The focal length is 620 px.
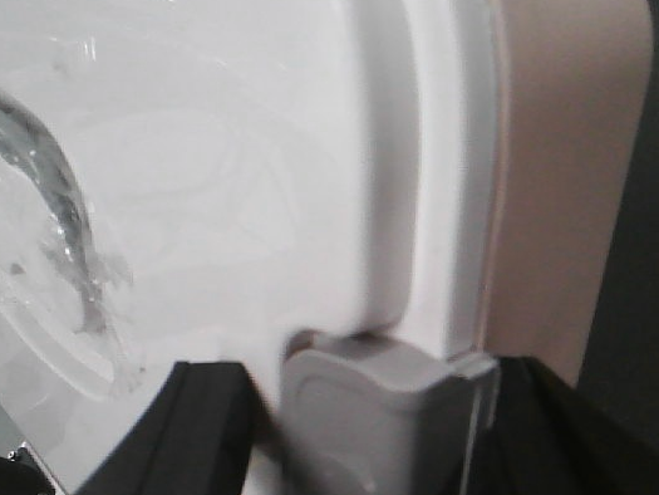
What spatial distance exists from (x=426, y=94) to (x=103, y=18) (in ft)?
0.22

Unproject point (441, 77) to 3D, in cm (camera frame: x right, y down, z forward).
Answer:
(1.4, -2.1, 7.5)

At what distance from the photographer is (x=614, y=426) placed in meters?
0.09

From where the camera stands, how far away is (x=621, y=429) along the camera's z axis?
0.09 metres

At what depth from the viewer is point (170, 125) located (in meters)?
0.11

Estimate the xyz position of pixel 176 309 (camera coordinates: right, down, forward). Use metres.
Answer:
(-0.031, 0.013, 0.129)

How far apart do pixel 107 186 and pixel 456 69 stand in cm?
8.4

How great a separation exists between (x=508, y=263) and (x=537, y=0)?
0.116 feet

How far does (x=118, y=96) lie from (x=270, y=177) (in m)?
0.04

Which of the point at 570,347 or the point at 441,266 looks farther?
the point at 570,347

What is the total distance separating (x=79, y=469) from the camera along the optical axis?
228mm

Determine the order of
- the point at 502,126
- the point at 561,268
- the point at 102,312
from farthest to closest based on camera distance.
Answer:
the point at 102,312
the point at 561,268
the point at 502,126

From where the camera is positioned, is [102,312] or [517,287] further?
[102,312]

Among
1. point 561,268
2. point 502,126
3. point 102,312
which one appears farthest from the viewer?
point 102,312

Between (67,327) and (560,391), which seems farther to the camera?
(67,327)

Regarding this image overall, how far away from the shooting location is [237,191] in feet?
0.34

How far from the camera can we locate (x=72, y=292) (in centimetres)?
16.6

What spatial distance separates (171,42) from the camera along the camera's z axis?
10.0cm

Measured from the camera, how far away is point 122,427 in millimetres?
184

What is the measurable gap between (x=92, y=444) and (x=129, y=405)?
50 millimetres

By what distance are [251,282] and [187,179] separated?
2.2cm

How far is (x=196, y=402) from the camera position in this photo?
9.4 centimetres

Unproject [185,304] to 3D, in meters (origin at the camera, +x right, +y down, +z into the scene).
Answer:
(-0.029, 0.011, 0.125)
